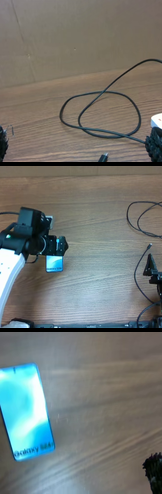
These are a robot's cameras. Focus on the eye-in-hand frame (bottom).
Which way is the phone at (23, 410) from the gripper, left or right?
left

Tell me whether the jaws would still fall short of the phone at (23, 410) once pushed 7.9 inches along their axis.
No.

